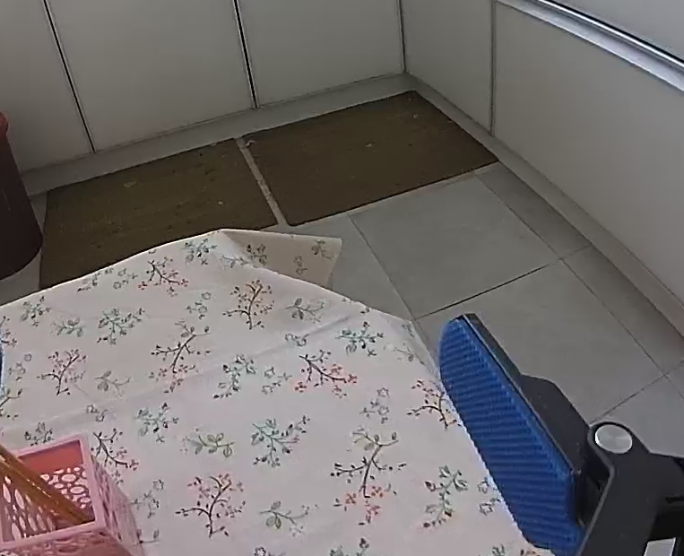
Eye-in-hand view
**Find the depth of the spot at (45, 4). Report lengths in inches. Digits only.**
36.2

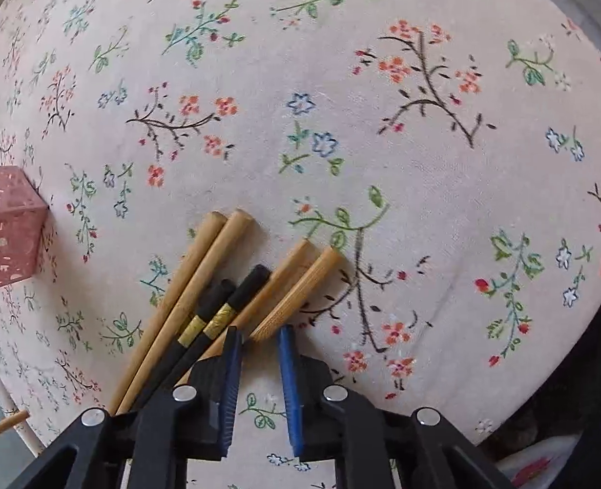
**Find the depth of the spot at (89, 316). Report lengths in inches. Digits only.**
6.0

